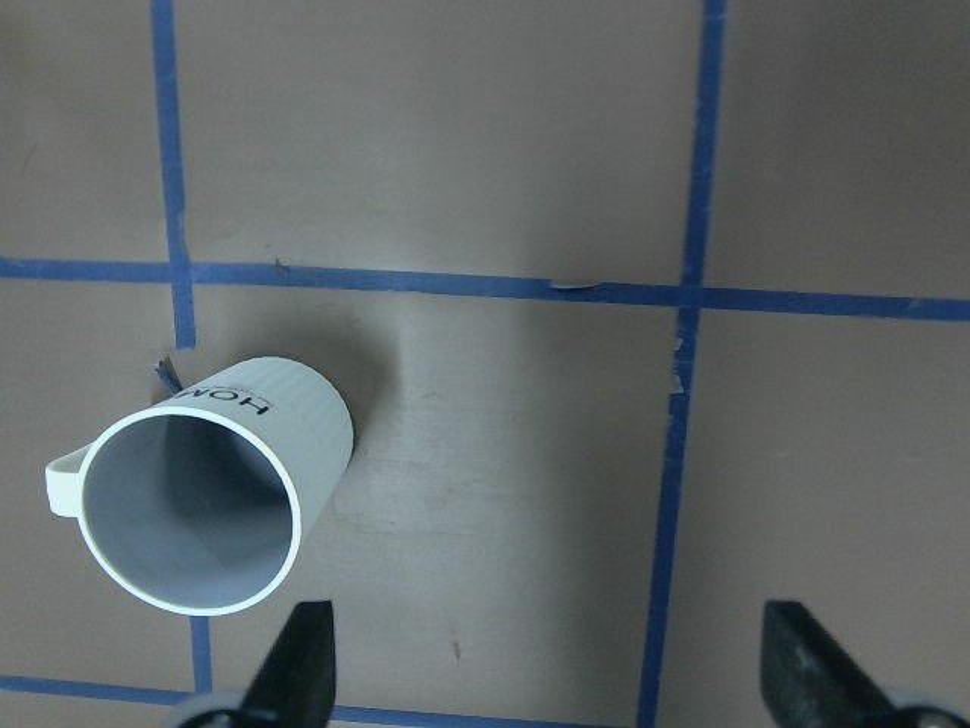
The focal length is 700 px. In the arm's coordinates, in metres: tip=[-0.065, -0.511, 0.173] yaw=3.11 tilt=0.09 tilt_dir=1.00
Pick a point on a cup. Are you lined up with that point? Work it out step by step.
Cup: at (211, 486)
Spot straight below the gripper: (534, 413)
Offset right in the image ~ -0.155 m
Offset up in the image ~ -0.029 m
Image right, in the arm's axes = (cos(yaw), sin(yaw)) = (cos(3.11), sin(3.11)) = (-1.000, 0.032)
Image up, in the arm's axes = (-sin(yaw), cos(yaw)) = (-0.032, -1.000)
Move = offset right * image right + offset up * image up = -0.155 * (-1.000, 0.032) + (-0.029) * (-0.032, -1.000) = (0.156, 0.024) m
Target = tip + move = (-0.065, -0.511) + (0.156, 0.024) = (0.091, -0.487) m
Distance to move = sqrt(0.156**2 + 0.024**2) = 0.158 m
Lined up (within 0.02 m)? 0.158 >= 0.02, so no
